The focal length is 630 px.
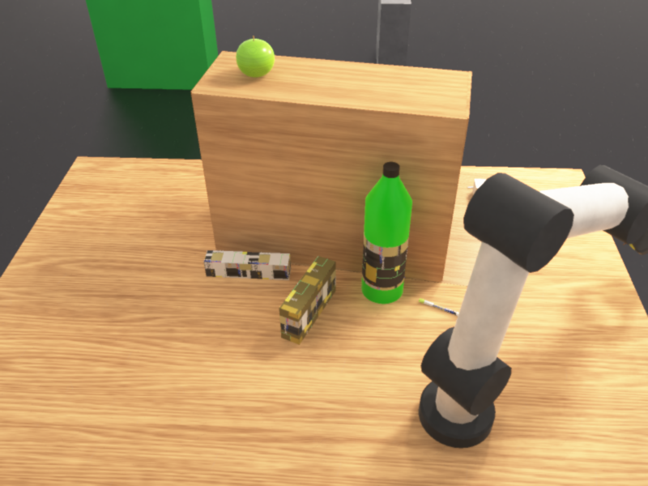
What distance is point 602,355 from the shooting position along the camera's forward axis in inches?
47.10

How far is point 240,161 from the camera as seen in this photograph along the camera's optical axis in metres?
1.25

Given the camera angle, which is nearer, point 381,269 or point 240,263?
point 381,269

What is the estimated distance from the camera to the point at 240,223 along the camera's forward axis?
1.36 metres

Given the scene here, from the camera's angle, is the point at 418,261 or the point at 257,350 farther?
the point at 418,261

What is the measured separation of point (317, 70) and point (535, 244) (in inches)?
24.78

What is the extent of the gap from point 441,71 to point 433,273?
41.3 cm

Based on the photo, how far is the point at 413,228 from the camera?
4.164ft

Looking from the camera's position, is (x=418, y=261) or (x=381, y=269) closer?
(x=381, y=269)

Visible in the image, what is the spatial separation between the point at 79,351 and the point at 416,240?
0.70 metres

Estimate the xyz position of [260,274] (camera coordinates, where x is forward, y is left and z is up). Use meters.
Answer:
(1.352, 0.136, -0.069)

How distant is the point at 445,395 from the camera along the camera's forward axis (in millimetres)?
1022

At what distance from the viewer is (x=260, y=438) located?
106.8cm

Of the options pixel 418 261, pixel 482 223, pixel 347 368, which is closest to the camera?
pixel 482 223

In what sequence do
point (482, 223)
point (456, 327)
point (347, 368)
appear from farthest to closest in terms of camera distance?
point (347, 368)
point (456, 327)
point (482, 223)

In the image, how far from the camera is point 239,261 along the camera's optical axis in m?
1.34

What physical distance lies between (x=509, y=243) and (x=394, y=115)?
396 millimetres

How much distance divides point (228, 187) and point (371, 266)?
0.34m

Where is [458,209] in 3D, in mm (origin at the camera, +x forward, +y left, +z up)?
(1541, -330, 82)

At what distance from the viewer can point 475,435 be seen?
3.386 feet

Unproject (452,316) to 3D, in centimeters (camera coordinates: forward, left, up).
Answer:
(127.6, -26.0, -14.8)

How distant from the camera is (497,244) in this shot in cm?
83.0

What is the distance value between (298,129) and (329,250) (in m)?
0.30
